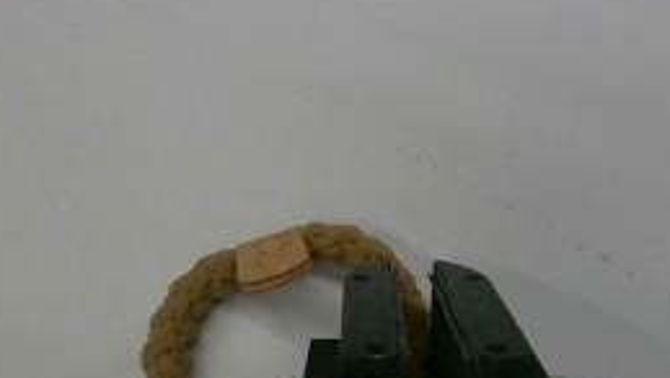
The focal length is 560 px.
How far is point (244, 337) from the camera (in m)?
0.118
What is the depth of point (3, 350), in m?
0.121
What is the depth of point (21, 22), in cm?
16.7
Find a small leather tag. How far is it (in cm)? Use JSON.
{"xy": [270, 257], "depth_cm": 11.1}
